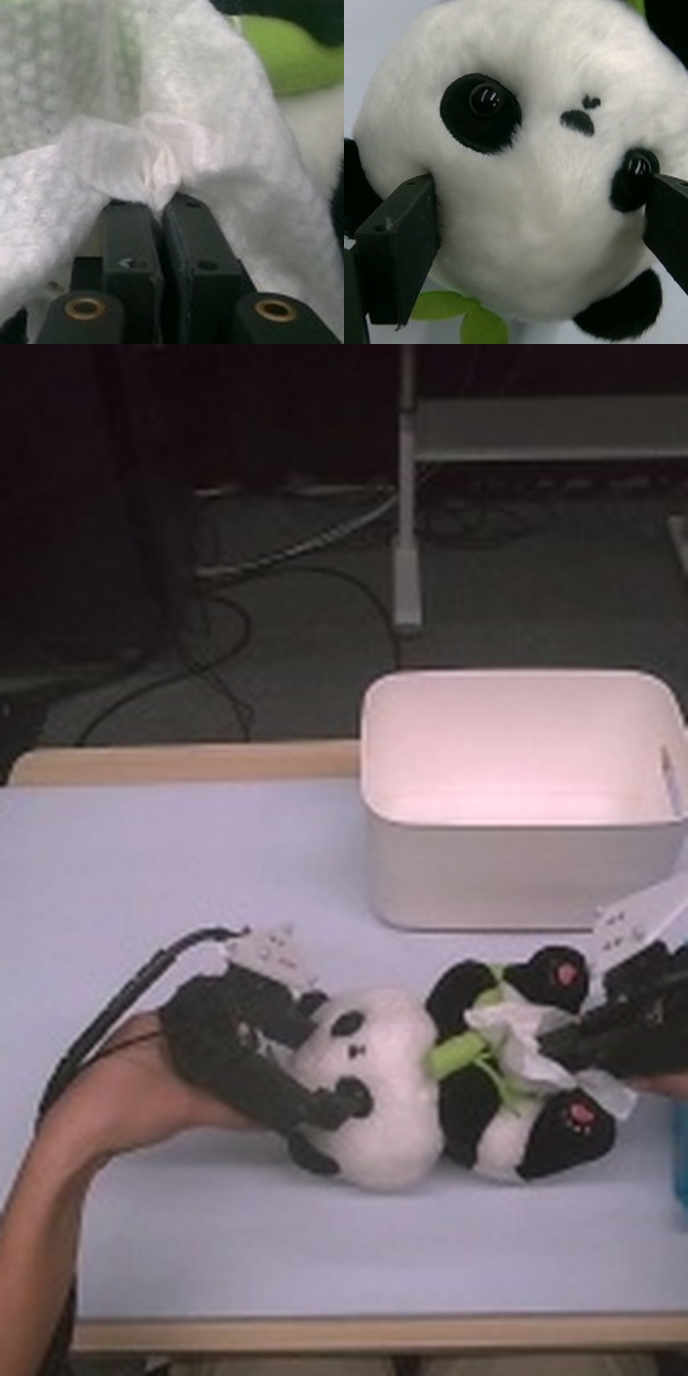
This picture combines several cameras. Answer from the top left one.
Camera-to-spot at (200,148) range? The depth is 11.9 centimeters.
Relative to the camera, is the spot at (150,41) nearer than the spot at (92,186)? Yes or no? no
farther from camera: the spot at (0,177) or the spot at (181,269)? It's the spot at (0,177).
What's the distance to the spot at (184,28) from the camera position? 13.5 centimeters, roughly.
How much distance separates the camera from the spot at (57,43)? 11.8 centimeters from the camera.
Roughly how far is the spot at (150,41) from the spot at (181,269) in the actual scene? Close to 7.7 centimeters.
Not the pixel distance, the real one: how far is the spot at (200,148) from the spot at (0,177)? roughly 4.8 centimeters
